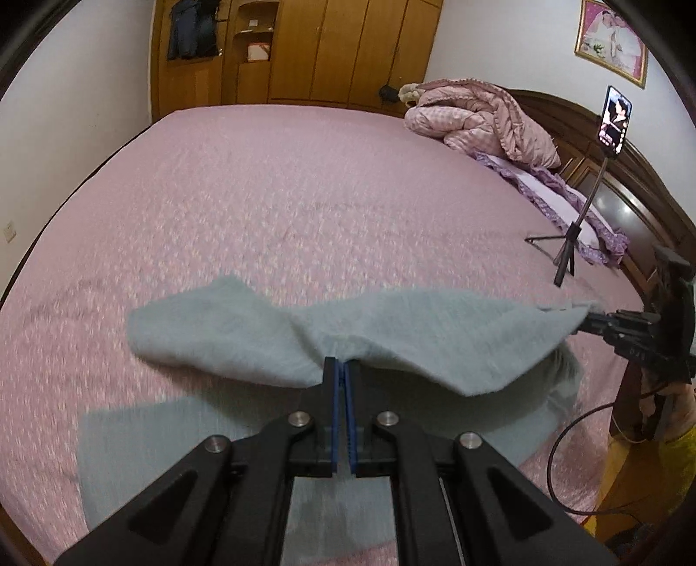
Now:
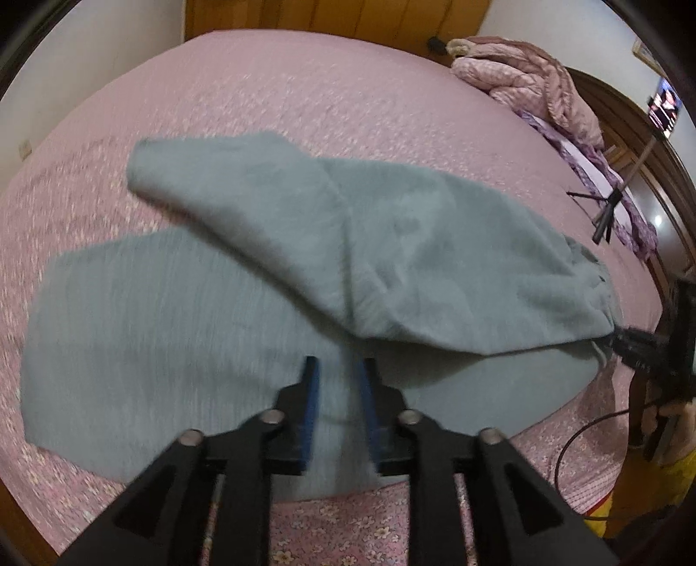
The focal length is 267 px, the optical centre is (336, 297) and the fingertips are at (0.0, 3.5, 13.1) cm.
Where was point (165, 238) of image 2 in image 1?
[175, 405]
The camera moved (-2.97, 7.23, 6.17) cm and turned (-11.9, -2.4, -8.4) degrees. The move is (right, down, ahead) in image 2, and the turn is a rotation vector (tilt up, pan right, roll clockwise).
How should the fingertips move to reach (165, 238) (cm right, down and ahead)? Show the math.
In image 1: (175, 405)
Lens distortion: too large to triangulate
Estimated depth ≈ 14.8 cm
Right of the camera ≈ -11.4 cm
Down from the camera ≈ -3.9 cm
From the fingertips = (right, down, depth) − fingertips = (-11.4, -3.9, 14.8) − (0.0, 3.5, 13.1) = (-11.4, -7.4, 1.7) cm
Between the fingers? no
